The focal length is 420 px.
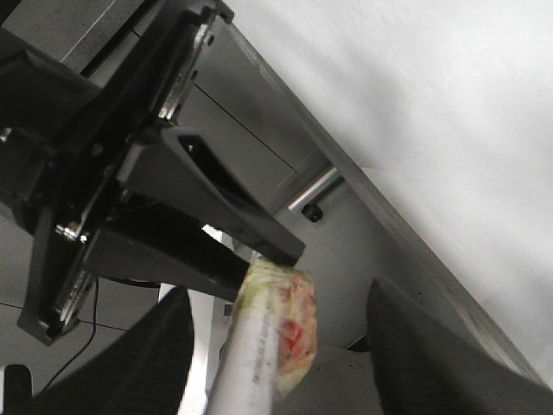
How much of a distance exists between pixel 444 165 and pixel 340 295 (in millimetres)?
1044

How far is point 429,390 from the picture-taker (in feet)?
0.247

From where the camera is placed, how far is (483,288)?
0.232 metres

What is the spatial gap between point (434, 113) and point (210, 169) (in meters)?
0.125

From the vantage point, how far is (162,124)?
0.501ft

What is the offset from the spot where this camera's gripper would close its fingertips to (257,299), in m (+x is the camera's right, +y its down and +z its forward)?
(-0.007, -0.002, 0.007)

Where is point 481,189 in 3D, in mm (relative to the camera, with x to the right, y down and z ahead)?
(98, -4, 206)

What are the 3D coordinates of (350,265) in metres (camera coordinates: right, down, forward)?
(0.206, 0.197, 1.239)

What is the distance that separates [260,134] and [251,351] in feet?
4.090

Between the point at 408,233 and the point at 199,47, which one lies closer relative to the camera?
the point at 199,47

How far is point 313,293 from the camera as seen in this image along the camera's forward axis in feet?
0.459

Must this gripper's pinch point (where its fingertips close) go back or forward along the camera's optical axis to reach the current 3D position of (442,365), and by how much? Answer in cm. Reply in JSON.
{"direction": "back", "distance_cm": 4.3}

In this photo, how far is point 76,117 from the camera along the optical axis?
0.145 m

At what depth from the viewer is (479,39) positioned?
17.6 centimetres

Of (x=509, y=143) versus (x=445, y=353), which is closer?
(x=445, y=353)

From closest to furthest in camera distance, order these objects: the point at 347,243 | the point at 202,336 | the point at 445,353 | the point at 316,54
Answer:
the point at 445,353
the point at 316,54
the point at 202,336
the point at 347,243

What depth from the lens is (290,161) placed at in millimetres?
1416

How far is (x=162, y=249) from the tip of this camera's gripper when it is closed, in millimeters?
59

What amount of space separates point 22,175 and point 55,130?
18mm

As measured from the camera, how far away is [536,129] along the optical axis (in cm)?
16.6

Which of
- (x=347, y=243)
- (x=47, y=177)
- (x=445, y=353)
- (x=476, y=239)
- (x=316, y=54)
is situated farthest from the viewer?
(x=347, y=243)

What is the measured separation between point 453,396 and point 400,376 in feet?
0.087

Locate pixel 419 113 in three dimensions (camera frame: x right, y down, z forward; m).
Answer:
(0.076, -0.046, 0.231)

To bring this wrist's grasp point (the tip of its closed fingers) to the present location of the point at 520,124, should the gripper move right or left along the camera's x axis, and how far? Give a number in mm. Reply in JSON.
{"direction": "right", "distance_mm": 96}

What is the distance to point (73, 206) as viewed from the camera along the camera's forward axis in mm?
151

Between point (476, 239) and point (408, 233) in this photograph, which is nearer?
point (476, 239)

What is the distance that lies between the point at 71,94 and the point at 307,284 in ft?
0.340
